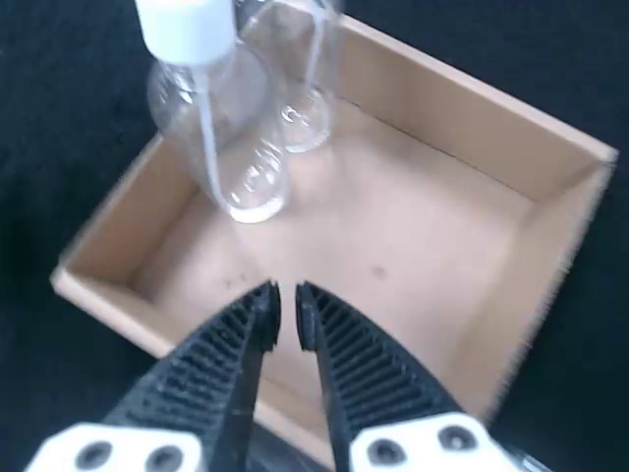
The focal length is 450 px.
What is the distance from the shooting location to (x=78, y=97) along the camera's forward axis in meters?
0.224

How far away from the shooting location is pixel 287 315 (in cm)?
20.2

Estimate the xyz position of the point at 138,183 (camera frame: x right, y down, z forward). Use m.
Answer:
(-0.069, -0.019, 0.182)

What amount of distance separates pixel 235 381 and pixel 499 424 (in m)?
0.151

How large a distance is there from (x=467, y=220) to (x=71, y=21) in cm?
22.7

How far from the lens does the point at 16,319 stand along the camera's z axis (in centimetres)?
20.1

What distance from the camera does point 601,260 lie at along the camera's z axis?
21.2 cm

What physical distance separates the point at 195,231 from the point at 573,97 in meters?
0.203

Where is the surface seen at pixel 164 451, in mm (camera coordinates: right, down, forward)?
(-24, 37, 74)

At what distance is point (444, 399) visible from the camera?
88 millimetres

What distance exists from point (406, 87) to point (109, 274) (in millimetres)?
151

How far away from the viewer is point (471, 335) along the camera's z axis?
196 millimetres

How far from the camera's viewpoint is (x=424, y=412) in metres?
0.086

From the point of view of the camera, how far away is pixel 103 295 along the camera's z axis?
0.171 m

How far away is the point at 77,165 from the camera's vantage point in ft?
0.712

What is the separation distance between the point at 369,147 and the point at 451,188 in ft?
0.146

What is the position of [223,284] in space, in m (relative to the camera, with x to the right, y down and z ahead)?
(-0.039, 0.025, 0.206)

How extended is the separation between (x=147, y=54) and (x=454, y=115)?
15.6 cm
